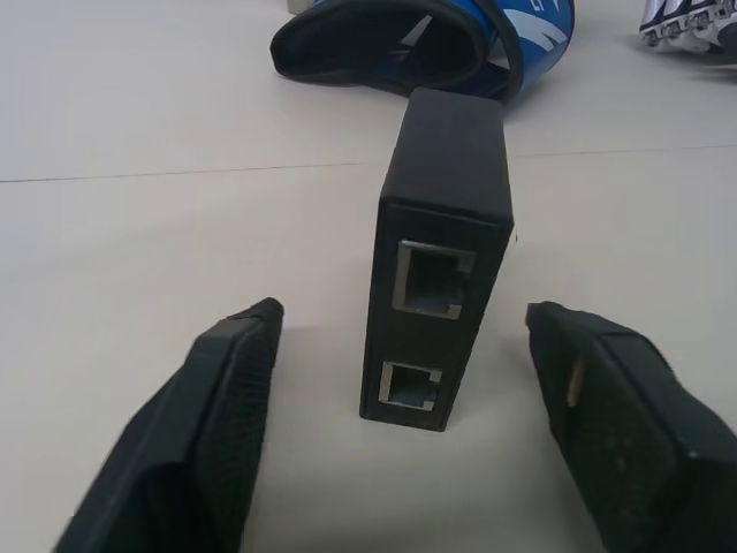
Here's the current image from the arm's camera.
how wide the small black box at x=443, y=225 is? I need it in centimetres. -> 2 cm
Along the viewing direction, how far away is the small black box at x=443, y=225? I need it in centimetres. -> 7 cm
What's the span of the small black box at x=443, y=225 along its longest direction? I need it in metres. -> 0.08 m
